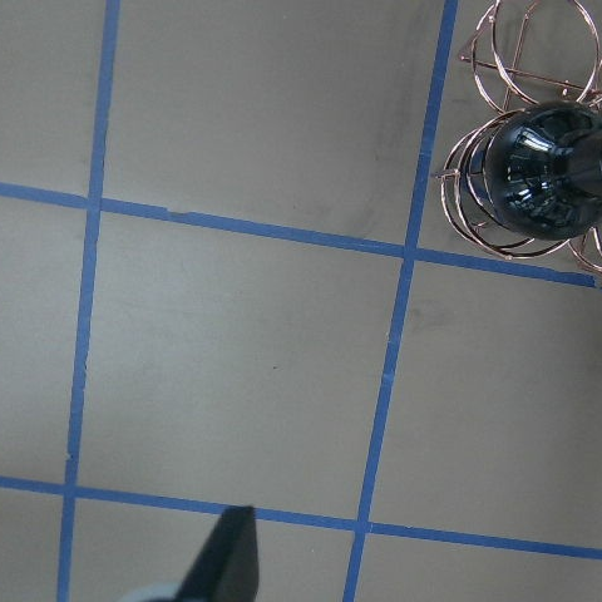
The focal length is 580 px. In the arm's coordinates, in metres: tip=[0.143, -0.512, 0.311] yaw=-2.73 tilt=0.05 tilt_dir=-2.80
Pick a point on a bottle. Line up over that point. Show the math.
Bottle: pixel (554, 168)
Going straight down, the gripper lands at: (381, 329)
Error right in the picture ≈ 0.077 m
Error up in the picture ≈ 0.105 m
Picture right, in the arm's axes = (cos(yaw), sin(yaw)) = (cos(-2.73), sin(-2.73)) = (-0.916, -0.400)
Picture up, in the arm's axes = (-sin(yaw), cos(yaw)) = (0.400, -0.916)
Move = error right × picture right + error up × picture up = 0.077 × (-0.916, -0.400) + 0.105 × (0.400, -0.916) = (-0.029, -0.127) m
Goal = tip + move = (0.143, -0.512) + (-0.029, -0.127) = (0.114, -0.639) m
Length of the move = √((-0.029)² + (-0.127)²) = 0.130 m
Lined up before moving (within 0.02 m)? 0.130 ≥ 0.02, so no
